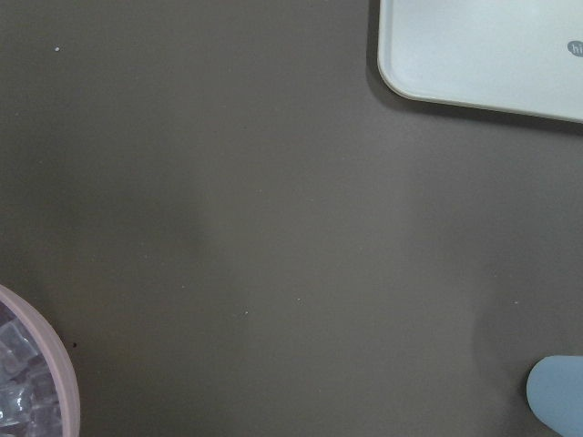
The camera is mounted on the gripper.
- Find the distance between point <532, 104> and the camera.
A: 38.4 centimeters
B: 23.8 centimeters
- A
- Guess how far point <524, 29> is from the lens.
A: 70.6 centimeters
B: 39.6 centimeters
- B
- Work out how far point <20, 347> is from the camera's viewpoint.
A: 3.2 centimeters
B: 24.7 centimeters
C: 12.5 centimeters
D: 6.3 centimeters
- B
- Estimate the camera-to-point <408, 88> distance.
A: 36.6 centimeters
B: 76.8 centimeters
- A
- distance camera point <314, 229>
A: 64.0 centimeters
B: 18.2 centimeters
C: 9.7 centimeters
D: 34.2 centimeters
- D
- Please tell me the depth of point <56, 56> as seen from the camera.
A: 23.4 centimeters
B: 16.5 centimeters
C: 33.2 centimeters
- C
